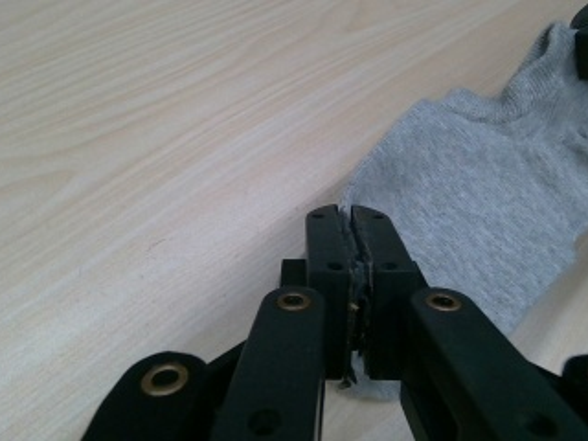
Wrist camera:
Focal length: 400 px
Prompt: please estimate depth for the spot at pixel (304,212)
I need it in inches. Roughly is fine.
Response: 8 inches.

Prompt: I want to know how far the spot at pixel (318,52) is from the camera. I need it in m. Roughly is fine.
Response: Estimated at 0.26 meters.

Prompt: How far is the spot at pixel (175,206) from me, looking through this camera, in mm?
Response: 190 millimeters.

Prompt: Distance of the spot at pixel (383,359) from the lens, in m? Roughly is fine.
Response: The depth is 0.08 meters.

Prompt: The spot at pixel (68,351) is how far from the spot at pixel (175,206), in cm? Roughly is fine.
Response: About 7 centimeters apart.

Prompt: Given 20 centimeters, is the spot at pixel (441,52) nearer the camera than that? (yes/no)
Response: No

